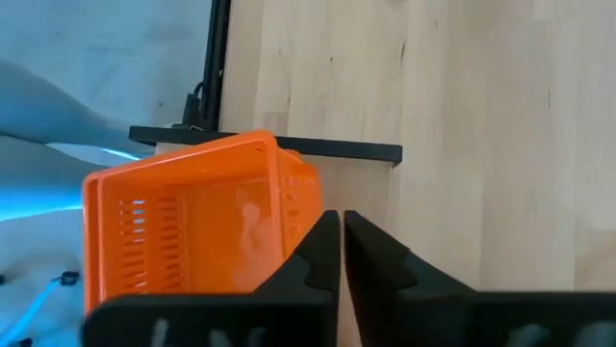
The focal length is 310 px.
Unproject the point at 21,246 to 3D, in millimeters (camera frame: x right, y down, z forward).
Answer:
(-1230, 312, 1338)

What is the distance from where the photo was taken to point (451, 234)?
1.157 ft

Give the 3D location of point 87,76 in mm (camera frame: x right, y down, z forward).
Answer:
(-931, -409, 1313)

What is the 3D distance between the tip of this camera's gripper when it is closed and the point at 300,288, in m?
0.052

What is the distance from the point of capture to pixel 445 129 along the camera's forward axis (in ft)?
1.192

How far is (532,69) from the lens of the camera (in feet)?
1.153

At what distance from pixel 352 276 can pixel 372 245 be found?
15mm

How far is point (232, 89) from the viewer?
1.335 ft

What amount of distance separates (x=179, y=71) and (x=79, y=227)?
0.779 meters

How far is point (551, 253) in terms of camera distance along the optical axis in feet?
1.096

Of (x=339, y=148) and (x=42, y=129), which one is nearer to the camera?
(x=339, y=148)

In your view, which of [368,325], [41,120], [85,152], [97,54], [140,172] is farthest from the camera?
[97,54]

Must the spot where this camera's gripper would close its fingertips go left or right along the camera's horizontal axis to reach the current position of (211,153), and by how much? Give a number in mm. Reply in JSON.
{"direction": "left", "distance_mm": 62}

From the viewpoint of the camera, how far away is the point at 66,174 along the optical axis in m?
0.580

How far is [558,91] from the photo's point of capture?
13.59 inches

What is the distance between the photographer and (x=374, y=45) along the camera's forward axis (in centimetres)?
38.4

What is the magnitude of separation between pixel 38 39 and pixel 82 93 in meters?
0.350

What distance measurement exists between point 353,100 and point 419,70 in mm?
84

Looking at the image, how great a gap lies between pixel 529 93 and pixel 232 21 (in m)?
0.374

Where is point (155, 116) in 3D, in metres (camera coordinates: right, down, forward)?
(-0.612, -0.231, 1.259)

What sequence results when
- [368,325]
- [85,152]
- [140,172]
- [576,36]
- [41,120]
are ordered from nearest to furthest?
[368,325] < [140,172] < [576,36] < [41,120] < [85,152]

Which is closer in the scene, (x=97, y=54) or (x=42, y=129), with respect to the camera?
(x=42, y=129)

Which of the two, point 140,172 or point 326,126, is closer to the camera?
point 140,172

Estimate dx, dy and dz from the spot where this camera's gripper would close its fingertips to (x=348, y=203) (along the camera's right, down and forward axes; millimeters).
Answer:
(38, 17, 265)

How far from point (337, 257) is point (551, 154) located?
1.238 ft

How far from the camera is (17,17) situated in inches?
54.81

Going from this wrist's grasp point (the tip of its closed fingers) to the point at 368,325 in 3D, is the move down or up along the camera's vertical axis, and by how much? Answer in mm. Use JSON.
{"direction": "down", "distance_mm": 18}
